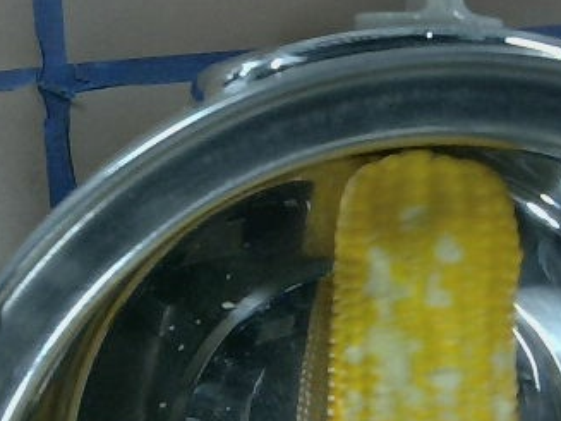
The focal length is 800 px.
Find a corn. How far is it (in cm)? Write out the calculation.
Position in the image: (422, 349)
Opposite edges: (330, 359), (514, 364)
Size in pixels = √((514 - 330)² + (364 - 359)²) = 184 px
Actual size ≈ 4.8 cm
Depth = focal length × actual size / size in pixels = 800 × 4.8 / 184 = 20.9 cm
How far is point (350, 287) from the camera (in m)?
0.21
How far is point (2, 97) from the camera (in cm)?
28.2
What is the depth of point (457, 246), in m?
0.21
